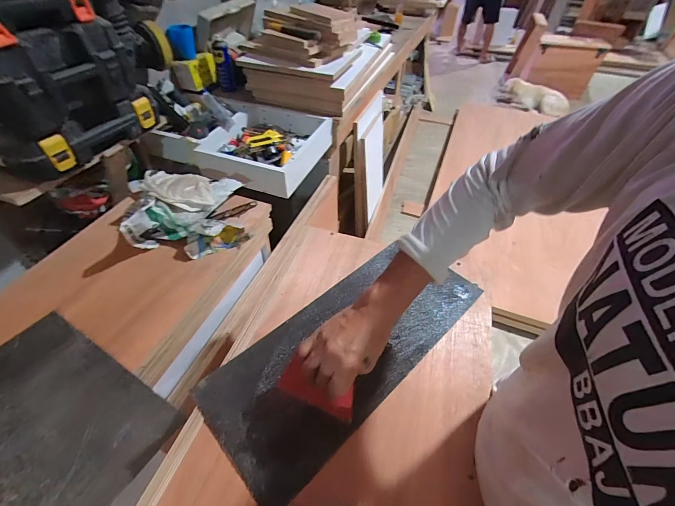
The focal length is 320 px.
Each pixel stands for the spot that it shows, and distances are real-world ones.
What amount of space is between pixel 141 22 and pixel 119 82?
0.388 m

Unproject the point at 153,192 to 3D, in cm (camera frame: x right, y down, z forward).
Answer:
(-46.1, -15.2, 80.6)

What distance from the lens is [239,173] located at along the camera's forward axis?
107.1 cm

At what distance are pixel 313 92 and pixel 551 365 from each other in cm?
120.2

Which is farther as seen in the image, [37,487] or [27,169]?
[27,169]

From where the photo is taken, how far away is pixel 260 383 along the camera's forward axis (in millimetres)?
480

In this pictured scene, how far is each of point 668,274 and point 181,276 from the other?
815mm

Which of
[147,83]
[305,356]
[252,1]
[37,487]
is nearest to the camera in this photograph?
[305,356]

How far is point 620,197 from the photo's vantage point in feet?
0.821

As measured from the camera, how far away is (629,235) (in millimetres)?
222

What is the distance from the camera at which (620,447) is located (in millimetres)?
204

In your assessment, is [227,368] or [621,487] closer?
[621,487]

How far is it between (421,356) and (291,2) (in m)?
2.021

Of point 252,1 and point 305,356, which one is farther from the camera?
point 252,1

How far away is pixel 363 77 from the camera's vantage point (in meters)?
1.369

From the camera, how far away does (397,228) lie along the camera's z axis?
6.507 feet

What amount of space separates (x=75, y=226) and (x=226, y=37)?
109.6cm

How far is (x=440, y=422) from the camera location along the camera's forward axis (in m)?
0.443

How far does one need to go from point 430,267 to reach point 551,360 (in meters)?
0.158

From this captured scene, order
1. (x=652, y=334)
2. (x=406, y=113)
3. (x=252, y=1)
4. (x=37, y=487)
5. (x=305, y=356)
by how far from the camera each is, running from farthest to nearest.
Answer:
(x=406, y=113)
(x=252, y=1)
(x=37, y=487)
(x=305, y=356)
(x=652, y=334)

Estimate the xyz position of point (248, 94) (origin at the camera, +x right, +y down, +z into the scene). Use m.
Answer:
(-0.366, -0.650, 1.322)

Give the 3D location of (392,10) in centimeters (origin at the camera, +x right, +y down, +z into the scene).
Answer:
(40.6, -178.1, 235.9)

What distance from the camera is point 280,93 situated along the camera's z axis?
1.265 meters
